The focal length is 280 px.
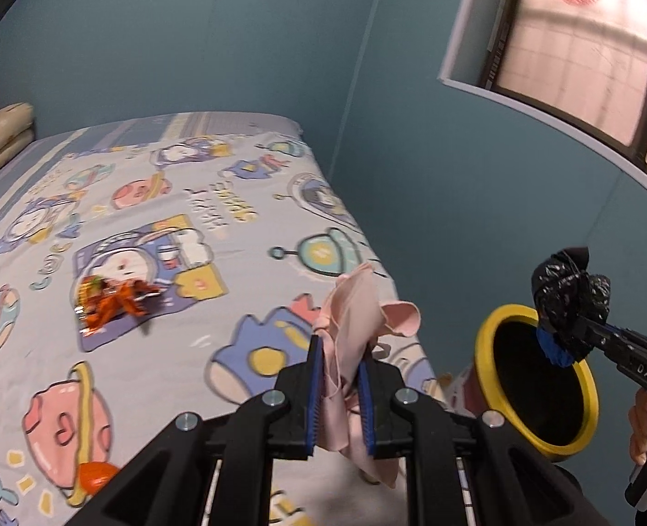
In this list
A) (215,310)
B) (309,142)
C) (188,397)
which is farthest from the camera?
(309,142)

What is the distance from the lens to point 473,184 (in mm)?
690

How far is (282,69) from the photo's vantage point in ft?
4.21

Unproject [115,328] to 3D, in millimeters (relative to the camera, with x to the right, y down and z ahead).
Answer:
(-290, 87, 306)

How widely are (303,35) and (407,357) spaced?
1.61 m

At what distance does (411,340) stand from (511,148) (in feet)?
1.79

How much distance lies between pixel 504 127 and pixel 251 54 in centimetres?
131.5

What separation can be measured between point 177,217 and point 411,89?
3.162ft

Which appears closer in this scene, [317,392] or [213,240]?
[317,392]

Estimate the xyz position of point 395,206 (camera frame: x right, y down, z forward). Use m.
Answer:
(0.286, -0.227, 1.091)

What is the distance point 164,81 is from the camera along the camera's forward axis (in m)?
1.13

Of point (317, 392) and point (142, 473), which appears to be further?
point (317, 392)

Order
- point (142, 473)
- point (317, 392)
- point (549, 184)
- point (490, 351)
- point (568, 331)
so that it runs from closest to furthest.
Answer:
point (142, 473)
point (317, 392)
point (568, 331)
point (490, 351)
point (549, 184)

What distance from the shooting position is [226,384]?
292 millimetres

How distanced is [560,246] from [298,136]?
1.12 meters

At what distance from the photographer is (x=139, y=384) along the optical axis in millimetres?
260

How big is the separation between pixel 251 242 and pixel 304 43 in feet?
4.48

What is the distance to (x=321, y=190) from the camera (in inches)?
28.58

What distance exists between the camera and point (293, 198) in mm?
645

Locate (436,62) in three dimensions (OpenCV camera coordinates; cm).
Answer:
(39.0, -72.6, 76.1)

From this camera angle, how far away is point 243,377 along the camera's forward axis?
1.002ft

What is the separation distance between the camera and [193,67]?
1.13 metres

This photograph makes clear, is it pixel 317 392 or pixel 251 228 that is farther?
pixel 251 228
